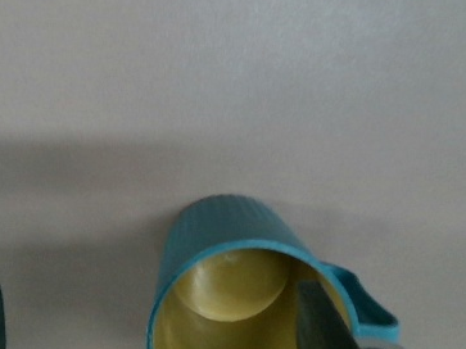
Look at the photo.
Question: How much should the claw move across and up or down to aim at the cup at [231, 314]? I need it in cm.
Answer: right: 3.9 and down: 6.7

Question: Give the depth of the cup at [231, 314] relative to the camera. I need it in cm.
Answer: 27.6

